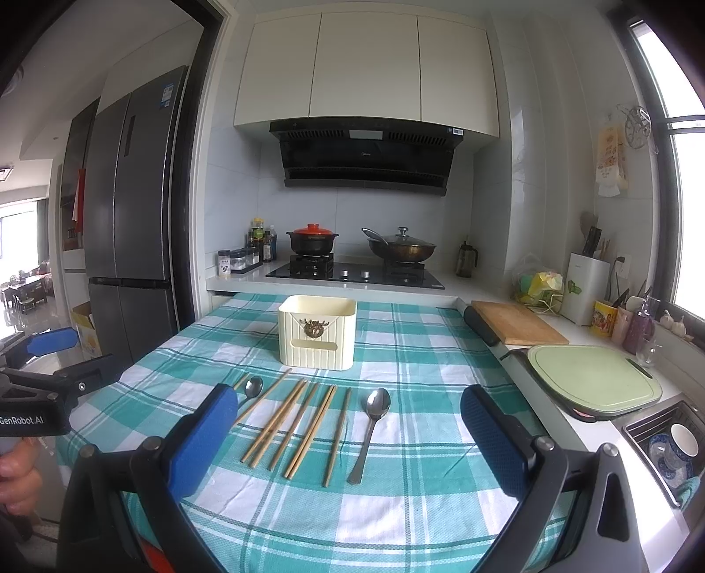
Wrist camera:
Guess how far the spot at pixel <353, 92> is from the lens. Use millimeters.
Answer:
approx. 942 millimeters
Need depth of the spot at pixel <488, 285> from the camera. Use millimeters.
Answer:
approx. 1168 millimeters
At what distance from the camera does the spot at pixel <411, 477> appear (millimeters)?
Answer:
approx. 307 millimeters
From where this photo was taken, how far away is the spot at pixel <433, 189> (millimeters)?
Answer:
approx. 1310 millimeters
